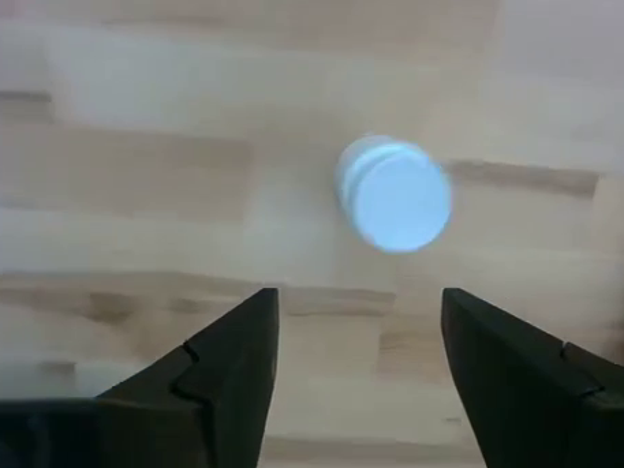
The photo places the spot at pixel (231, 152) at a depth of 226 mm.
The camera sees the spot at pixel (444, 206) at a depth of 177 mm.
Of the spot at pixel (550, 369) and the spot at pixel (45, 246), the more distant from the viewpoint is the spot at pixel (45, 246).
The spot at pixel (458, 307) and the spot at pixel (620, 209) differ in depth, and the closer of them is the spot at pixel (458, 307).
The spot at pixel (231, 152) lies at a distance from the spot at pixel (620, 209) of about 210 mm.
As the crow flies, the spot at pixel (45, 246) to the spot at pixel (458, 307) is 226 mm.
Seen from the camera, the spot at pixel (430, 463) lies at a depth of 278 mm.
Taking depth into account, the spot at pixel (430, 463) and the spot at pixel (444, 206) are 188 mm apart.
